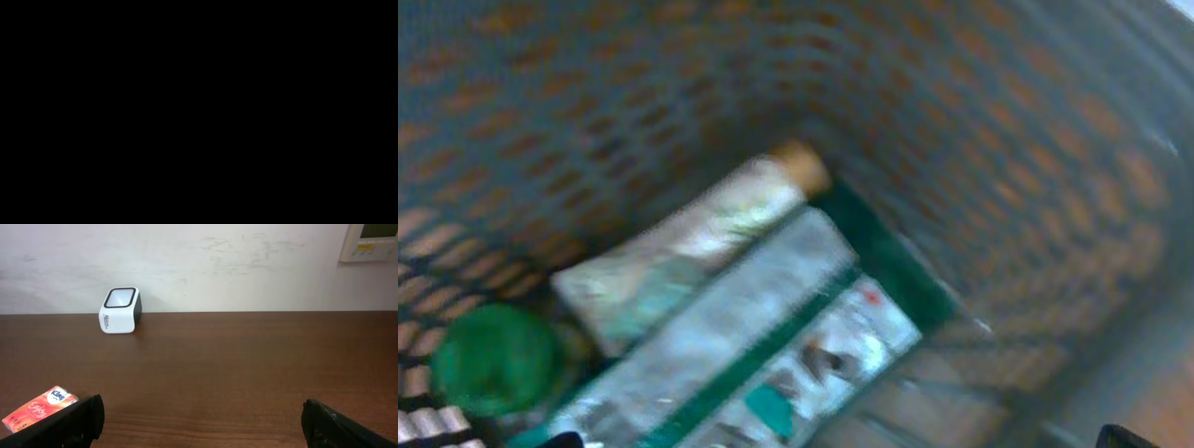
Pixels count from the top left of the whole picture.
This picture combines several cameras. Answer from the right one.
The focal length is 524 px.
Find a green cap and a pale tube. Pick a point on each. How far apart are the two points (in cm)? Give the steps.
Green cap: at (495, 356), depth ≈ 31.1 cm
Pale tube: at (677, 246), depth ≈ 38.6 cm
Difference across the image ≈ 11.1 cm
Depth difference = 38.6 - 31.1 = 7.5 cm
Straight-line distance = sqrt(difference across the image^2 + depth difference^2) = sqrt(11.1^2 + 7.5^2) = 13.4 cm
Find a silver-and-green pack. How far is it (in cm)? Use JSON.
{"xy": [745, 383], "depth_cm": 38.3}
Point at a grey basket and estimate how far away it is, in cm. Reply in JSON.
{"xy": [1054, 174], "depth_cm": 28.3}
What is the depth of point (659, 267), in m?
0.381
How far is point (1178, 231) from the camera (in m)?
0.212
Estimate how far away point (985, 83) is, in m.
0.281
